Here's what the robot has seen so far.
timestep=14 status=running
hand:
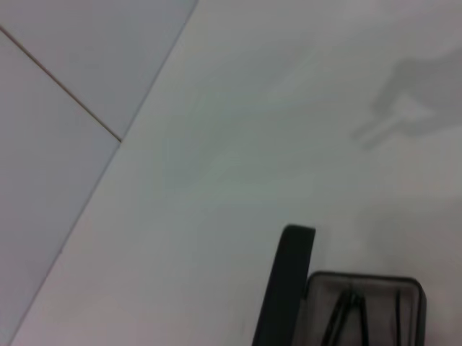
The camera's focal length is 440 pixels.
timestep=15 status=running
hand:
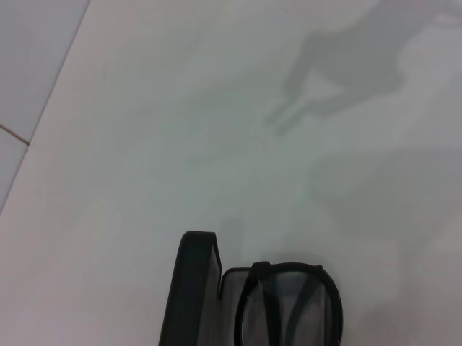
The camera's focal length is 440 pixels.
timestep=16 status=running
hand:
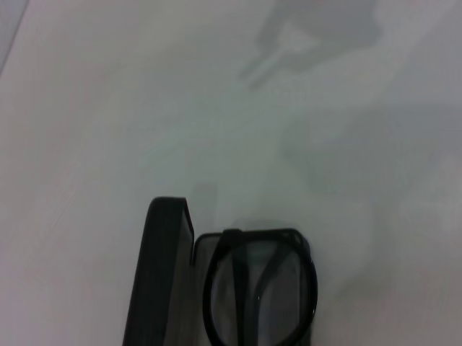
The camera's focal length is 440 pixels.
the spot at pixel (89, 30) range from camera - 16.2 inches.
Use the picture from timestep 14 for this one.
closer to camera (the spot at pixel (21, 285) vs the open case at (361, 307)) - The open case at (361, 307).
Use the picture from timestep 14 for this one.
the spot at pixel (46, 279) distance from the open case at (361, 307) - 11.7 inches.
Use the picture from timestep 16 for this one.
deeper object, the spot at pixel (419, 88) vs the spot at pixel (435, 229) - The spot at pixel (419, 88).
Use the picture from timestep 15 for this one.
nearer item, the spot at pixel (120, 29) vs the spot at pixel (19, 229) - The spot at pixel (19, 229).
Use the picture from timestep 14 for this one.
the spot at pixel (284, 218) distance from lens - 12.6 inches.
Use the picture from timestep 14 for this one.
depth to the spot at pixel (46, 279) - 16.3 inches.
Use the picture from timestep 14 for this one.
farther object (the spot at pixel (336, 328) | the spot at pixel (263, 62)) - The spot at pixel (263, 62).
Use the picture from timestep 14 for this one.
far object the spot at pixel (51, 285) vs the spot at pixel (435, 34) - The spot at pixel (51, 285).
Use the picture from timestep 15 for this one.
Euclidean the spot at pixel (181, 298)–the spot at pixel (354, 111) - 6.7 inches.
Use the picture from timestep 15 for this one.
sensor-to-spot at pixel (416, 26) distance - 11.7 inches.
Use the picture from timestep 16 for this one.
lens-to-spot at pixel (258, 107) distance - 11.4 inches.
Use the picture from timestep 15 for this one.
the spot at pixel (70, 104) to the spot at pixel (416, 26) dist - 13.2 inches.
